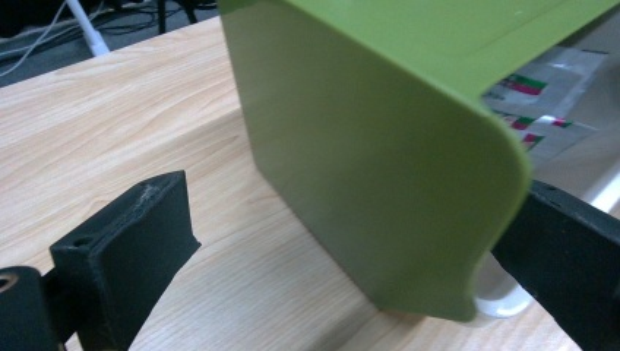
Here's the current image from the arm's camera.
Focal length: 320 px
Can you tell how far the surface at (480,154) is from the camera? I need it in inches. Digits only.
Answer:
2.5
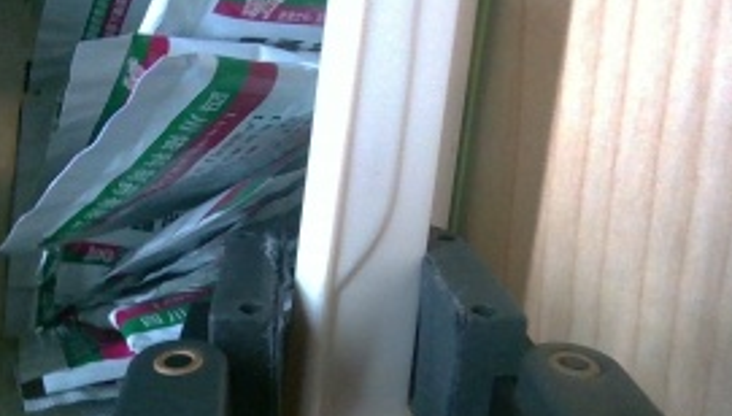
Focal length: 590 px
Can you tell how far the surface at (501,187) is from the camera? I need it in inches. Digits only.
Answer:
5.4
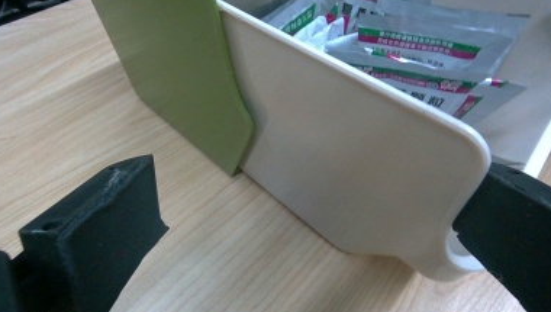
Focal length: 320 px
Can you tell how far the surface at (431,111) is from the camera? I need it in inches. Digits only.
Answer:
2.7
